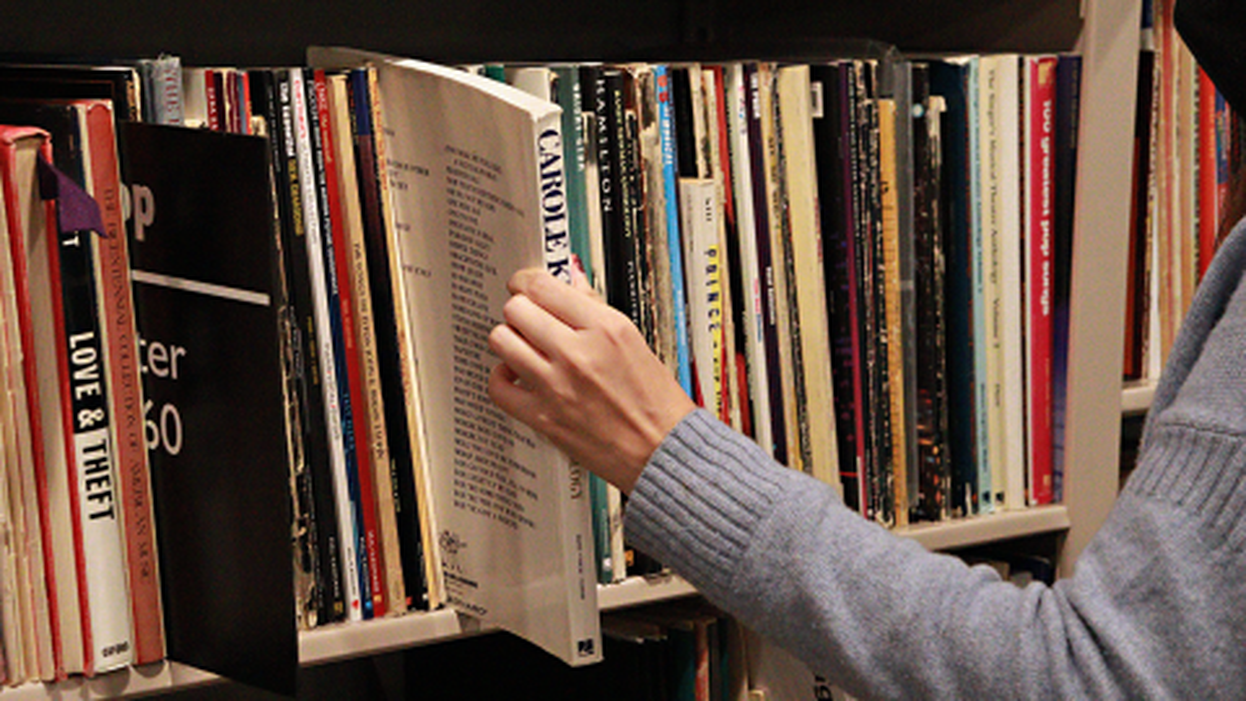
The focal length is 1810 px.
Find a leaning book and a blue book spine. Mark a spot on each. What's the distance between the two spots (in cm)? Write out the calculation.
Leaning book: at (450, 315), depth ≈ 97.8 cm
Blue book spine: at (673, 224), depth ≈ 104.6 cm
Difference in the image plane ≈ 13.4 cm
Depth difference = 104.6 − 97.8 = 6.8 cm
Straight-line distance = √(difference in the image plane² + depth difference²) = √(13.4² + 6.8²) = 15.0 cm
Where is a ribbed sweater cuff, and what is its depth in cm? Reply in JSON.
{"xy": [702, 499], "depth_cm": 90.2}
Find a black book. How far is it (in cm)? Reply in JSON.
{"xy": [302, 382], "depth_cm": 98.0}
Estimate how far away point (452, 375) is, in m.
0.989
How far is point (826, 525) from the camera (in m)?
0.882
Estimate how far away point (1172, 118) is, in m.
1.238
